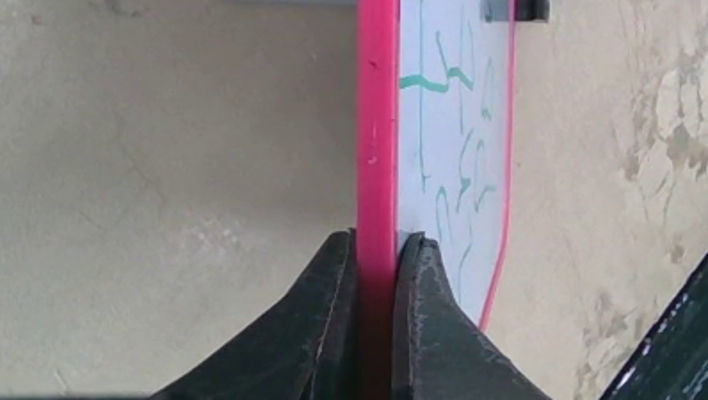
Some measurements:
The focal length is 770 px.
depth diff the spot at pixel <345, 0> - the spot at pixel <75, 40>: 4.9 centimetres.
distance the spot at pixel <75, 40> to the spot at pixel <95, 278>: 9.6 centimetres.
distance from camera to the spot at pixel <95, 278>: 32.5 centimetres.
measured depth of the spot at pixel <68, 370>: 32.7 centimetres.
the spot at pixel <369, 365> distance from lens: 12.2 centimetres.
depth at the spot at pixel <683, 226>: 50.4 centimetres.
lens-to-spot at pixel <372, 132> distance: 12.0 centimetres.
